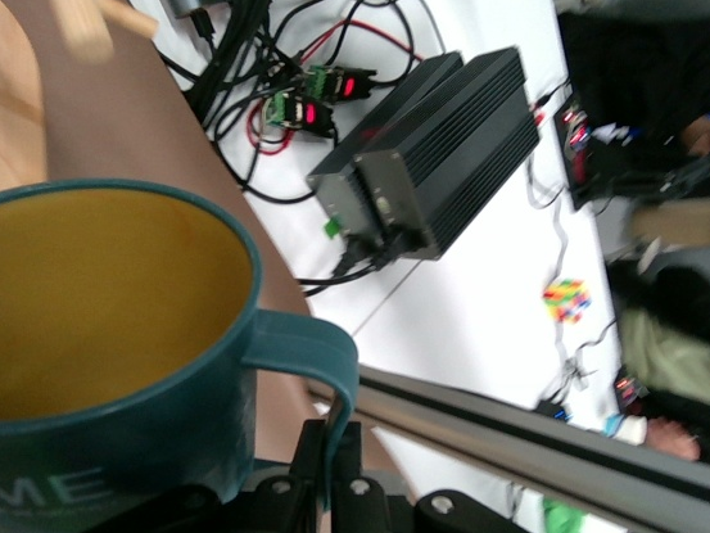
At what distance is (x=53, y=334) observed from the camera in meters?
0.156

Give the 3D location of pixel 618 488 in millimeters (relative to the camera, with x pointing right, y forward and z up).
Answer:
(154, 282, -130)

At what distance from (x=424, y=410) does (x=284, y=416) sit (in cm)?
16.8

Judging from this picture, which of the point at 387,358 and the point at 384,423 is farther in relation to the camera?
the point at 387,358

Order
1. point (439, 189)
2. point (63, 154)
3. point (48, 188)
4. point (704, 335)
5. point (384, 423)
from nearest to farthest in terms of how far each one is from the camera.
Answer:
point (48, 188) < point (63, 154) < point (384, 423) < point (439, 189) < point (704, 335)

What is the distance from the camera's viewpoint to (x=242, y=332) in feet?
0.368

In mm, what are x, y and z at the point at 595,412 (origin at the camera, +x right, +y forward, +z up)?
(554, 1124, -338)

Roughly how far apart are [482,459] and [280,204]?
0.973 ft

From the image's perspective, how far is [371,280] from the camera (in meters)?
0.594

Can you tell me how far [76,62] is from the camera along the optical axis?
1.168ft

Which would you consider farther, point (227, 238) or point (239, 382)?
point (227, 238)

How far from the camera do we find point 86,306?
159 mm

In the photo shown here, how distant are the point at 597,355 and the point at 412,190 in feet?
2.856

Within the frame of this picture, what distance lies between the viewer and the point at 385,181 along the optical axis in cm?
46.0

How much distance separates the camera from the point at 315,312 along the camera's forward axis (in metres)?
0.534

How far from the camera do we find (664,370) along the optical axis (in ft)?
5.119

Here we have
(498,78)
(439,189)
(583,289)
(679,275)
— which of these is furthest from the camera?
(679,275)

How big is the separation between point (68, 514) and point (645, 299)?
5.996ft

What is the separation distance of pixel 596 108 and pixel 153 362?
4.623 feet

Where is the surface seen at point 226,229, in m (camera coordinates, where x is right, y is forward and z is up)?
(-0.036, 0.143, 0.011)

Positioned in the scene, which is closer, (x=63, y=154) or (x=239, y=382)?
(x=239, y=382)

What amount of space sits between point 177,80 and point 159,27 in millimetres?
41

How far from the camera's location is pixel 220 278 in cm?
15.1
